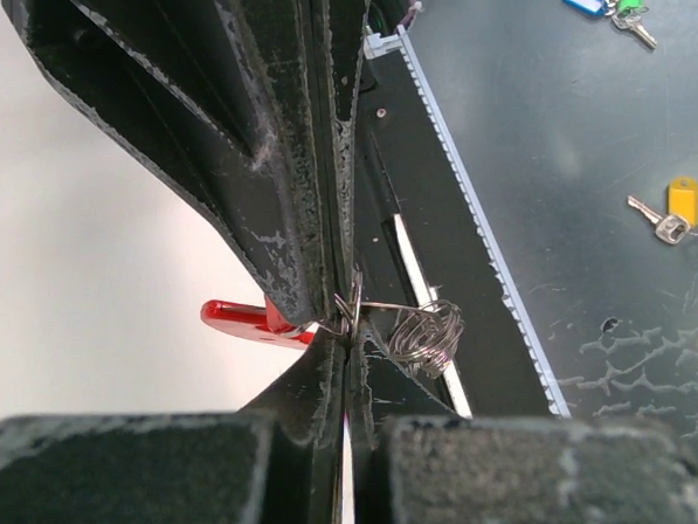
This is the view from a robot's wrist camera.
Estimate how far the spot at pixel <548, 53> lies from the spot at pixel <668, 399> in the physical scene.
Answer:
0.331 metres.
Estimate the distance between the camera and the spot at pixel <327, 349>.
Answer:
0.113 metres.
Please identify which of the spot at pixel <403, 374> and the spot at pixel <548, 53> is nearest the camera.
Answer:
The spot at pixel <403, 374>.
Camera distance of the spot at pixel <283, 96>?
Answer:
0.078 metres.
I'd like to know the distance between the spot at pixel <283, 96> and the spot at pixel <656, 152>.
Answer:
0.461 metres.
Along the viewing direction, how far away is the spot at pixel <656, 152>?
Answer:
0.437 metres.
